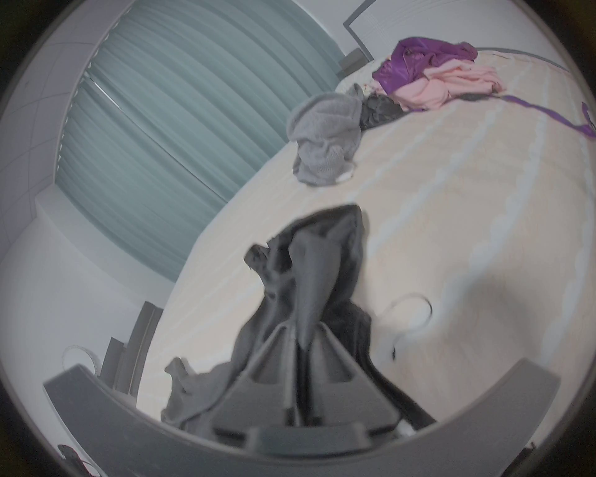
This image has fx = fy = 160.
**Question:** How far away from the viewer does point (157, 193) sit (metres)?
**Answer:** around 1.286 metres

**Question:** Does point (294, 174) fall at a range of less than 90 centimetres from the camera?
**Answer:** yes

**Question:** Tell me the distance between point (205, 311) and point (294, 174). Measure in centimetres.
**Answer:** around 40.1 centimetres

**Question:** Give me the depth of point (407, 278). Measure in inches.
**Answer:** around 4.1 inches

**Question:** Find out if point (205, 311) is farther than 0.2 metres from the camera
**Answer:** yes

